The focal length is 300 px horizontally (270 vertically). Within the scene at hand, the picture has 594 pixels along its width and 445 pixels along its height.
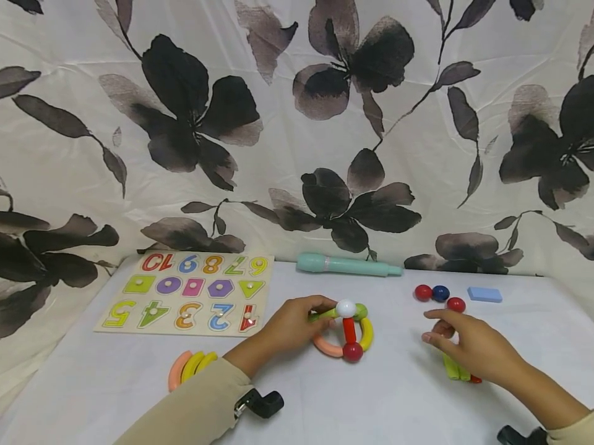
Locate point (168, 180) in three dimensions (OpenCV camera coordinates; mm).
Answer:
(-238, -88, 575)

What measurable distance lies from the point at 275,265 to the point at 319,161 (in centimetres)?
30.6

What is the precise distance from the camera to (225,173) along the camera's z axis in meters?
0.548

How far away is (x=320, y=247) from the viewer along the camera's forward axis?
658 mm

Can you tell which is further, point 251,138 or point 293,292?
point 293,292

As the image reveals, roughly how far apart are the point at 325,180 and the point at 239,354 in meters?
0.332

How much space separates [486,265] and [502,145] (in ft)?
1.085

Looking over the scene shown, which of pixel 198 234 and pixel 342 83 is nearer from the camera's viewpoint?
pixel 342 83

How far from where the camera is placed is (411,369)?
19.71 inches

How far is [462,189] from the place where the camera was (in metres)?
0.483

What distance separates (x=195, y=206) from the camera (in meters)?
0.628

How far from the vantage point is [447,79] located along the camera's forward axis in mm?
374

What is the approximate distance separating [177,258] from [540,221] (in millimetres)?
788

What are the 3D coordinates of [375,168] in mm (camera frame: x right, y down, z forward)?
(133, -103, 505)

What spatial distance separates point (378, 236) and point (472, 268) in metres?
0.254

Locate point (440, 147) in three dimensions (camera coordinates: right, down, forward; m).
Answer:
(0.207, -0.120, 0.422)

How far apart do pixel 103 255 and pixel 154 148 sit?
11.94 inches

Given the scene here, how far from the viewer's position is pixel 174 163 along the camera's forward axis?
55.0 centimetres

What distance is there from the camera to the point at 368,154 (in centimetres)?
48.7

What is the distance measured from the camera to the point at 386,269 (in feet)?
2.142

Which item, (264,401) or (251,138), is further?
(251,138)
